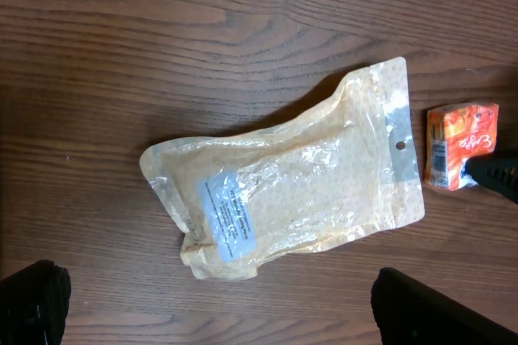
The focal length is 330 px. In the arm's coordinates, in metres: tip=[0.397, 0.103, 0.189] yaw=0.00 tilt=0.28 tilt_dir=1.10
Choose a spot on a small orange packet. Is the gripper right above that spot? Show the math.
Small orange packet: at (463, 123)
Where the gripper would land: (188, 165)
Gap right in the image ≈ 0.240 m
Gap up in the image ≈ 0.032 m
Image right, in the arm's axes = (cos(yaw), sin(yaw)) = (cos(0.00), sin(0.00)) = (1.000, 0.000)
Image up, in the arm's axes = (-sin(yaw), cos(yaw)) = (0.000, 1.000)
Move = gap right × image right + gap up × image up = 0.240 × (1.000, 0.000) + 0.032 × (0.000, 1.000) = (0.240, 0.032) m
Target = tip + move = (0.397, 0.103) + (0.240, 0.032) = (0.637, 0.135) m
Distance to move = √(0.240² + 0.032²) = 0.242 m
Lined up (within 0.02 m)? 0.242 ≥ 0.02, so no
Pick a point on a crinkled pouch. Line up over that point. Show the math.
Crinkled pouch: at (294, 186)
Where the gripper would land: (188, 165)
Gap right in the image ≈ 0.086 m
Gap up in the image ≈ -0.019 m
Image right, in the arm's axes = (cos(yaw), sin(yaw)) = (cos(0.00), sin(0.00)) = (1.000, 0.000)
Image up, in the arm's axes = (-sin(yaw), cos(yaw)) = (0.000, 1.000)
Move = gap right × image right + gap up × image up = 0.086 × (1.000, 0.000) + (-0.019) × (0.000, 1.000) = (0.086, -0.019) m
Target = tip + move = (0.397, 0.103) + (0.086, -0.019) = (0.483, 0.084) m
Distance to move = √(0.086² + (-0.019)²) = 0.088 m
Already lined up (within 0.02 m)? 0.088 ≥ 0.02, so no
